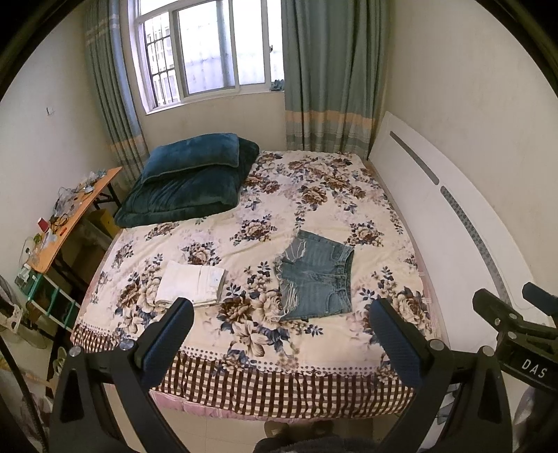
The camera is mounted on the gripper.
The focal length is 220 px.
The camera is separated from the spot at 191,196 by 1.119 metres.
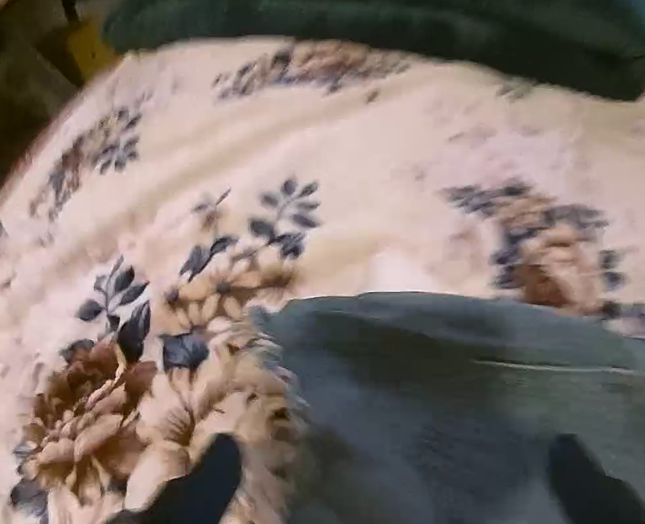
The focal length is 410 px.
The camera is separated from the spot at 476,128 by 0.385 metres.
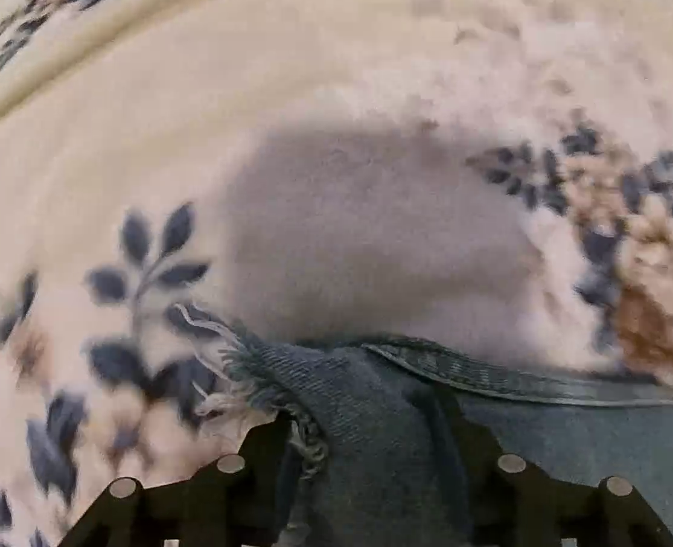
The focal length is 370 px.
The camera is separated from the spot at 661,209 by 0.134 metres.
